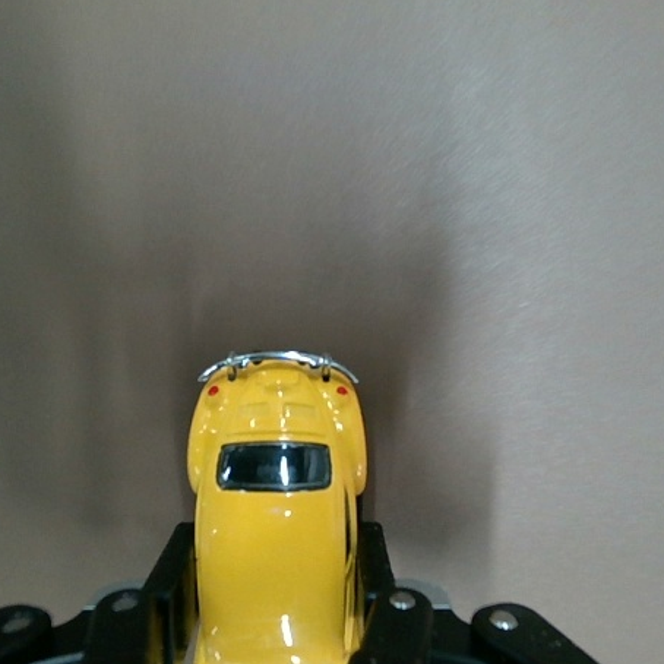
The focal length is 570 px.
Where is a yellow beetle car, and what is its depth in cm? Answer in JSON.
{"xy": [277, 449], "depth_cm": 12.9}
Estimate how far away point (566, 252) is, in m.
0.15
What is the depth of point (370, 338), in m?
0.15
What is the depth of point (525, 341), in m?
0.15
